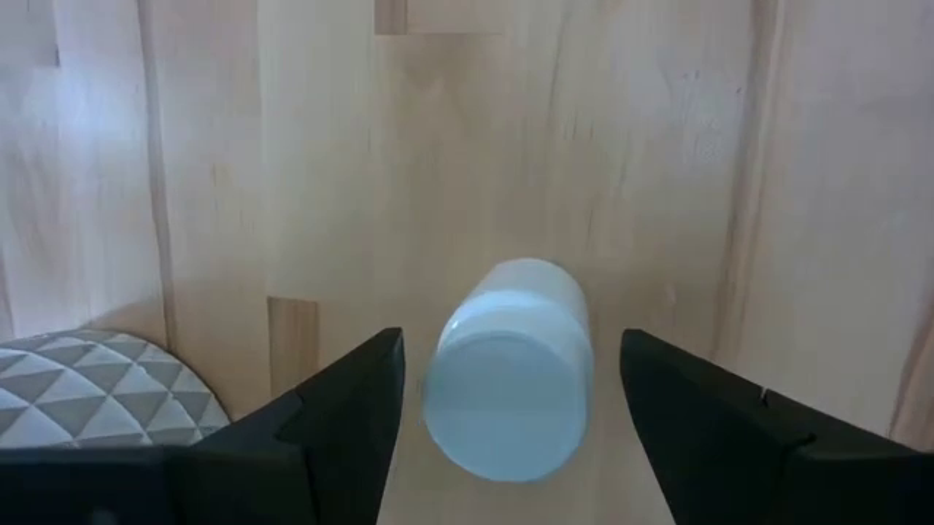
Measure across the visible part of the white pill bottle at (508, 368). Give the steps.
Actual size ~ 3.6 cm
Edges: (433, 363), (592, 375)
Apparent size = sqrt((592 - 433)**2 + (375 - 363)**2) = 159 px
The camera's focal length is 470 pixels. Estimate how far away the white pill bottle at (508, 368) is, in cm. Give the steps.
Depth = focal length * actual size / apparent size = 470 * 3.6 / 159 = 10.6 cm
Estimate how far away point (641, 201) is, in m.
0.160
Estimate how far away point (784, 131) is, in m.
0.147
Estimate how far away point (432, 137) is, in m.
0.171
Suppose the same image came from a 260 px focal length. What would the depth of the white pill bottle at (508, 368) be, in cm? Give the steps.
Depth = focal length * actual size / apparent size = 260 * 3.6 / 159 = 5.9 cm
